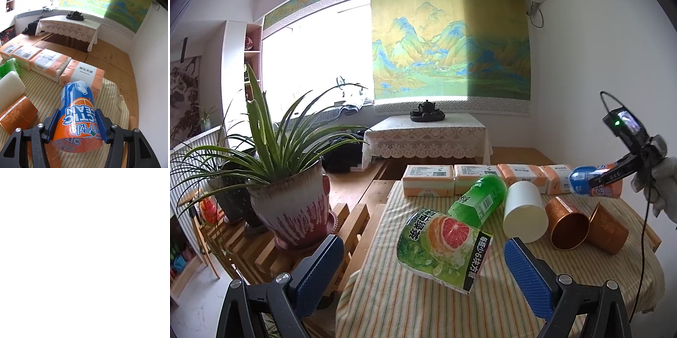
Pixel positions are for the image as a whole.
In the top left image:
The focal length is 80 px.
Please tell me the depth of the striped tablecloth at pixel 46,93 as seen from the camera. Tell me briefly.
The striped tablecloth at pixel 46,93 appears at a camera distance of 20.7 cm.

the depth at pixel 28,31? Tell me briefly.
In this image, the depth of pixel 28,31 is roughly 90.2 cm.

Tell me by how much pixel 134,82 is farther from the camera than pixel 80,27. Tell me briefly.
Taking pixel 80,27 as the reference, pixel 134,82 is farther away by 22.9 cm.

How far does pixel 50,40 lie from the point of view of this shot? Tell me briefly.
Seen from the camera, pixel 50,40 lies at a depth of 101.3 cm.

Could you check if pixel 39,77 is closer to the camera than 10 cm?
no

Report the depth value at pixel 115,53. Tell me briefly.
Pixel 115,53 is at a depth of 120.4 cm.

